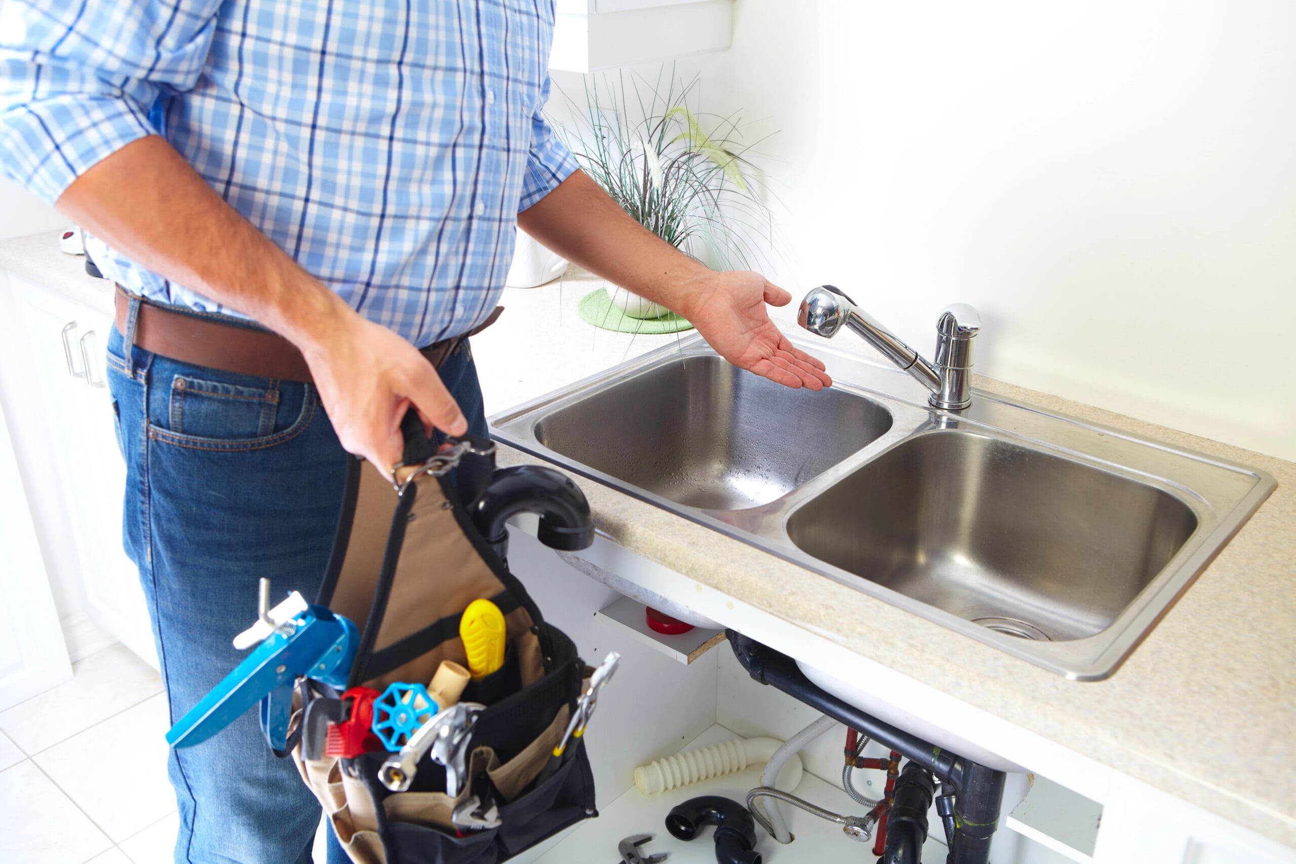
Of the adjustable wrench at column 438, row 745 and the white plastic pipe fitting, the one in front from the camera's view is the adjustable wrench.
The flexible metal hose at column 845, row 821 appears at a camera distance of 6.1 ft.
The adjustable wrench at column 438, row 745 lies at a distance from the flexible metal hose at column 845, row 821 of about 2.8 ft.
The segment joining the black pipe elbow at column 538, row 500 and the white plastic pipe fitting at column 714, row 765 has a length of 2.9 ft.
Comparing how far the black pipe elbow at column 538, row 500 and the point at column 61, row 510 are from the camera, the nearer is the black pipe elbow at column 538, row 500.
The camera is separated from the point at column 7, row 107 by 3.7 ft.
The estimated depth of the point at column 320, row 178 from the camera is 4.1 ft.
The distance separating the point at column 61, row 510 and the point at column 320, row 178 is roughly 4.3 ft.
